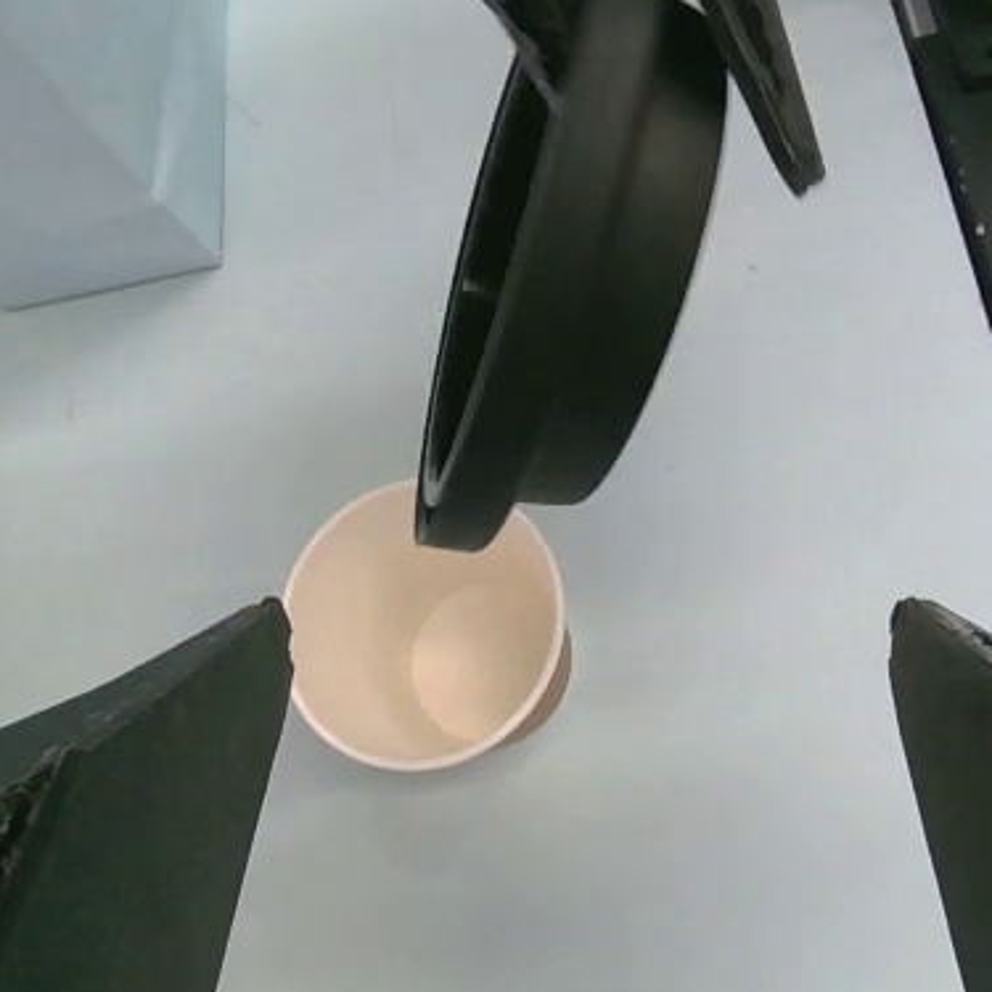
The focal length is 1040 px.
The tan cup seen at <427, 654> sits 258mm from the gripper's fingertips.
